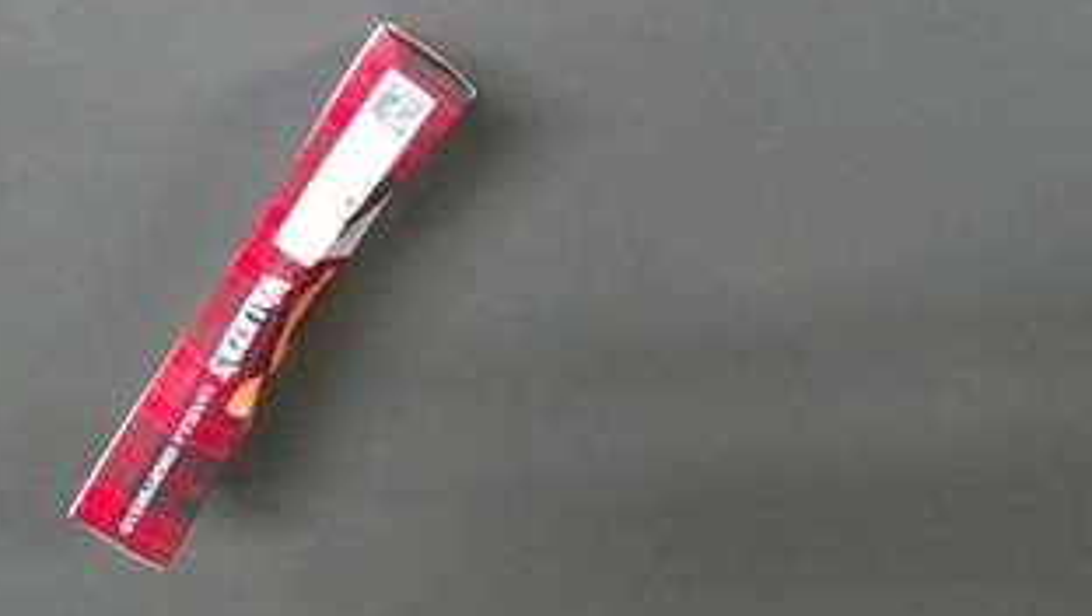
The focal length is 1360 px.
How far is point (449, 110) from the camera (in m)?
0.479
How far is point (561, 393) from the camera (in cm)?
57.5
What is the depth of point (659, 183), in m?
0.559
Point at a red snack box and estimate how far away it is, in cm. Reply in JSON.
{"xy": [274, 295], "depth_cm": 49.7}
